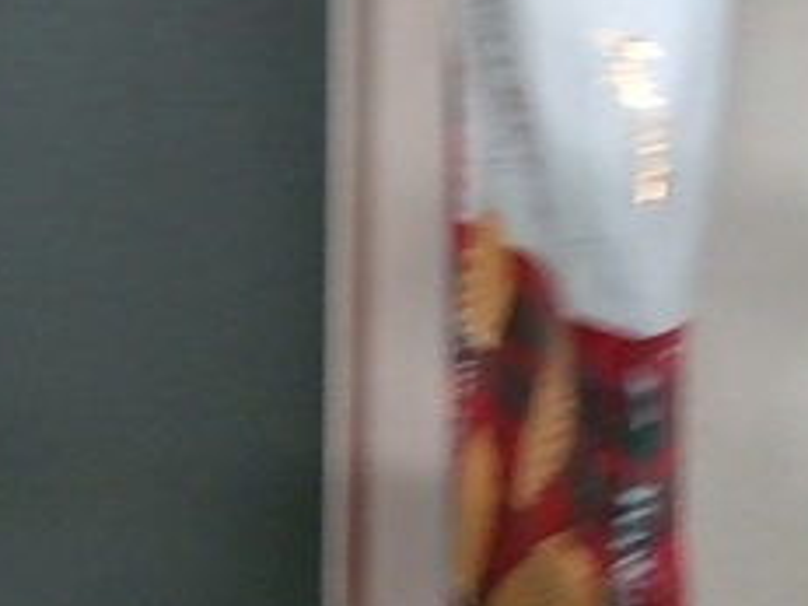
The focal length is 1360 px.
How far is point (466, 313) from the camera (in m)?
0.22
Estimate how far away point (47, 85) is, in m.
0.34
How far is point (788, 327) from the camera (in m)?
0.34
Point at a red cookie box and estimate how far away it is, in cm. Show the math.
Location: (582, 310)
Edges: (452, 331), (683, 333)
Size in pixels = sqrt((683 - 452)**2 + (333 - 331)**2) = 231 px
Real size ~ 3.7 cm
Distance = focal length * real size / size in pixels = 1360 * 3.7 / 231 = 21.8 cm
